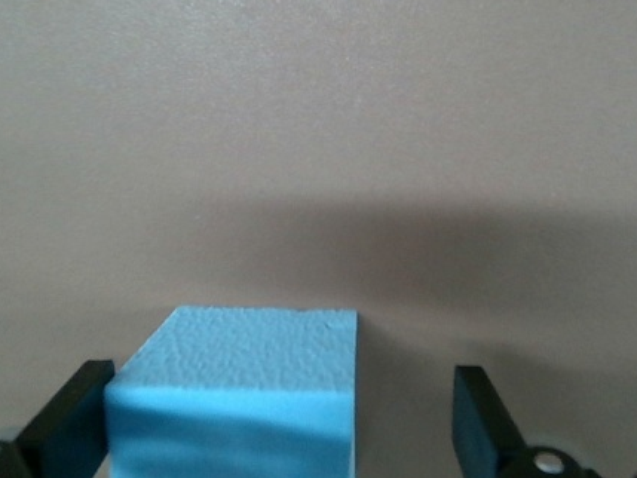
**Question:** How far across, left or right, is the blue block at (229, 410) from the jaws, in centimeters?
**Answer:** left: 1.3 cm

